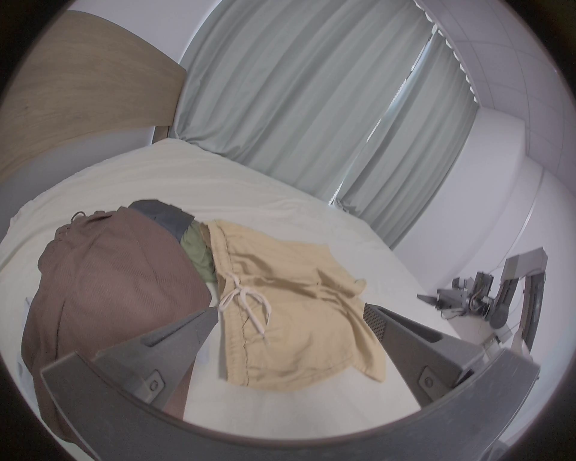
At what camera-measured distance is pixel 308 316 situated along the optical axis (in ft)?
1.000

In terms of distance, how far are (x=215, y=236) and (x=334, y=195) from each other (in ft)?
4.357

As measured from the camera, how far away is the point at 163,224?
0.806ft

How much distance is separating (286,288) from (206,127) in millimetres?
1127

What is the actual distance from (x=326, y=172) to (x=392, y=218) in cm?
108.0

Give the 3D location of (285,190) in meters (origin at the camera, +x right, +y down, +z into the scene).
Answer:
(-0.014, -0.281, 1.050)

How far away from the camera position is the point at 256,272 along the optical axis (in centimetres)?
28.0

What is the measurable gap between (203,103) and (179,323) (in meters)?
1.231

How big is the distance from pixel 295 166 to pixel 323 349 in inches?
46.81

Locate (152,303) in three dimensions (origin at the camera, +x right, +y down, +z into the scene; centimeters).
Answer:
(-17.6, 9.5, 15.1)

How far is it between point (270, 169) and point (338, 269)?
0.938 m

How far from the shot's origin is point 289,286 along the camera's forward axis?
0.318 meters

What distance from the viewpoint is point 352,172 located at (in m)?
1.290

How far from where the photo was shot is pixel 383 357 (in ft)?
0.929

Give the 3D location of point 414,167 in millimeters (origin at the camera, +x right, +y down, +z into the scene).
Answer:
(1402, -699, 1353)

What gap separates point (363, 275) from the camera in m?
0.579

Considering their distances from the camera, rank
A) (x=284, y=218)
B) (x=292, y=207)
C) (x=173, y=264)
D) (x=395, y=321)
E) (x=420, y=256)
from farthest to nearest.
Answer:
1. (x=420, y=256)
2. (x=292, y=207)
3. (x=284, y=218)
4. (x=173, y=264)
5. (x=395, y=321)

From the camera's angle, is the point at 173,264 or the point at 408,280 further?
the point at 408,280

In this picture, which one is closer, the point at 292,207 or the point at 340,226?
the point at 292,207

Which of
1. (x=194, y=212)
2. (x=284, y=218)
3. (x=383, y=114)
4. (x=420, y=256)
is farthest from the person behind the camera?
(x=420, y=256)

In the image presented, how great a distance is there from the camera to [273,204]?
718 mm

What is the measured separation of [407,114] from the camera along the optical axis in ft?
3.139

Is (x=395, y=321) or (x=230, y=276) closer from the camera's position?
(x=395, y=321)
